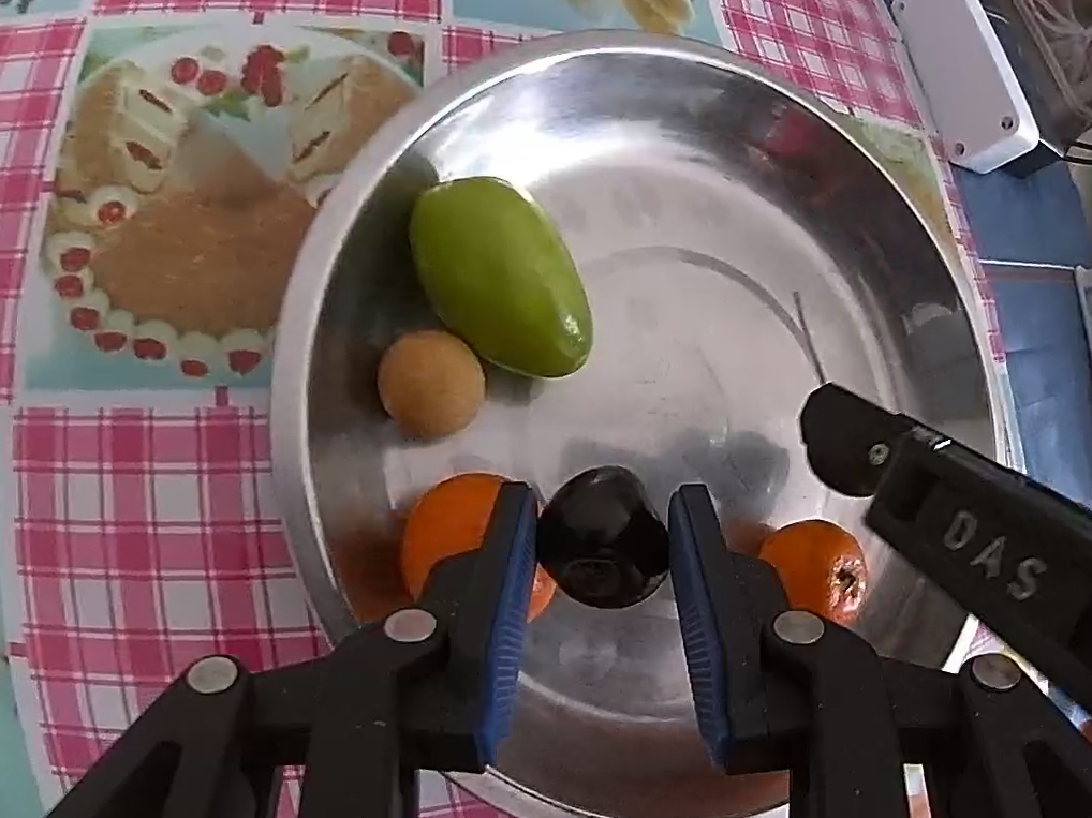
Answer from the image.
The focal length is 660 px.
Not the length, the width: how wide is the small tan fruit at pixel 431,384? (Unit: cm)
My estimate is 2.5 cm.
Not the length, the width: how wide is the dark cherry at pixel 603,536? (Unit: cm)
My estimate is 2.4 cm.
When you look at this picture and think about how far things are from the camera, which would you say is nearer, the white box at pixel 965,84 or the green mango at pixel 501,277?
The green mango, by the look of it.
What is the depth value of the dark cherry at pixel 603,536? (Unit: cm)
Its depth is about 11.8 cm.
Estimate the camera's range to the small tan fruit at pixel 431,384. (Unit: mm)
Roughly 150 mm from the viewpoint.
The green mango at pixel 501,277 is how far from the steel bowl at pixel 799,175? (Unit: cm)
It's about 13.1 cm.
